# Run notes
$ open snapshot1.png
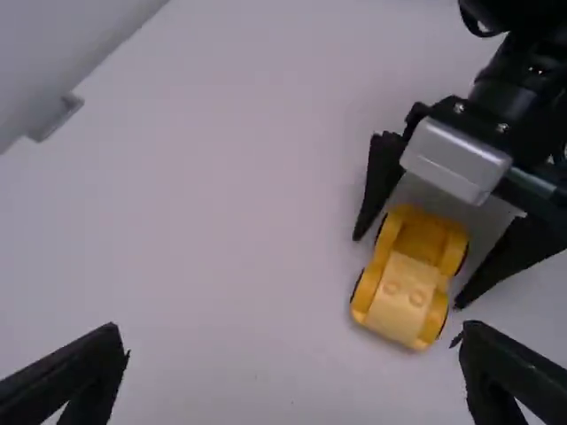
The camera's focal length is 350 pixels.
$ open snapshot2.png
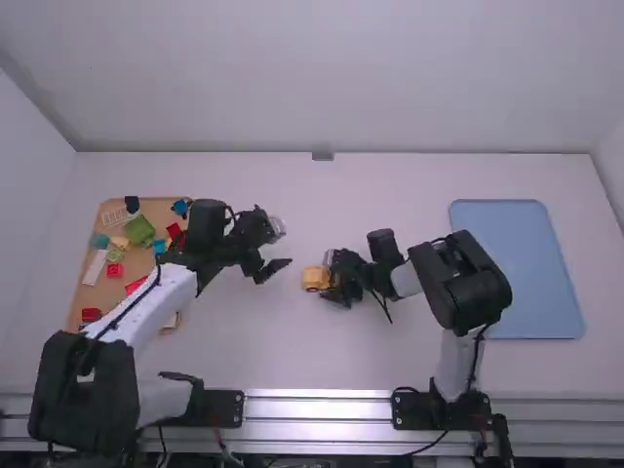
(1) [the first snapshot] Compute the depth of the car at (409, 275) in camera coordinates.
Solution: Around 215 millimetres
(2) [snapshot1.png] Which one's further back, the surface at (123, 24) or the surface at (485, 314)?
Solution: The surface at (123, 24)
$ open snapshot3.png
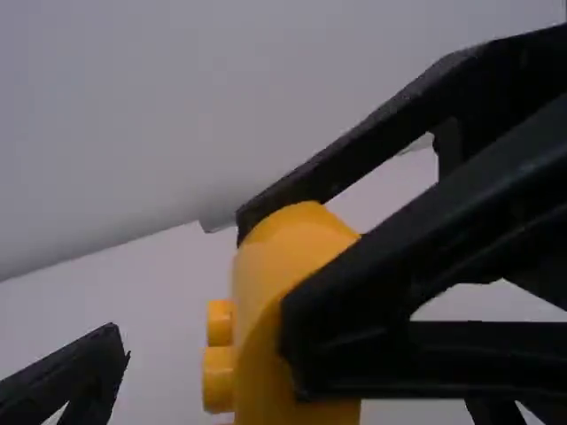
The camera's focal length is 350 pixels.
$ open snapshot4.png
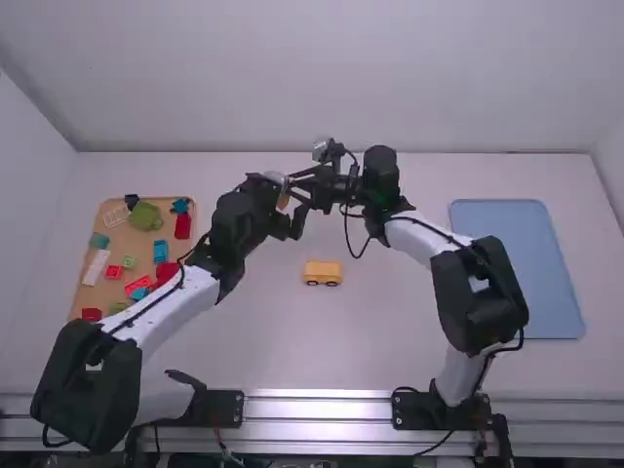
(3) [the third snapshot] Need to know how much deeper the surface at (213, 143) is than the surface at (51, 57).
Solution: Around 132 millimetres
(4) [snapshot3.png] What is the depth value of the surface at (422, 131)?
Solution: Around 83 millimetres
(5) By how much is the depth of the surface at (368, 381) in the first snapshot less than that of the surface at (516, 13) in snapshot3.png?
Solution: 332 millimetres
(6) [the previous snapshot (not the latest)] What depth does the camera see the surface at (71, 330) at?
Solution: Around 335 millimetres
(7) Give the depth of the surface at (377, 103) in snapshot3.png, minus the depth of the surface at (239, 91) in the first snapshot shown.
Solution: 158 millimetres
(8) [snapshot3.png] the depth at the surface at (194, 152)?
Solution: Around 420 millimetres
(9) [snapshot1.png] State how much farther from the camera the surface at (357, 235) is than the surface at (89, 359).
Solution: Around 179 millimetres
